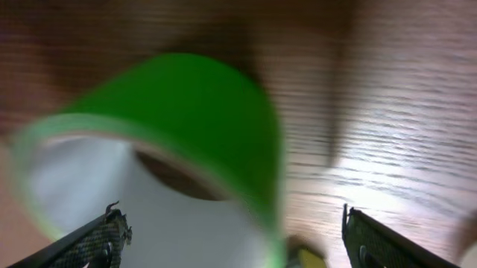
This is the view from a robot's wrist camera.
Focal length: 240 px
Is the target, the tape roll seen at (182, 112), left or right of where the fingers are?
Left

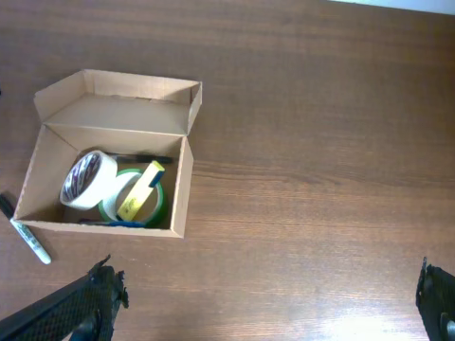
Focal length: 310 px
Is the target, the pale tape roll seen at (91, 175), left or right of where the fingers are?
Left

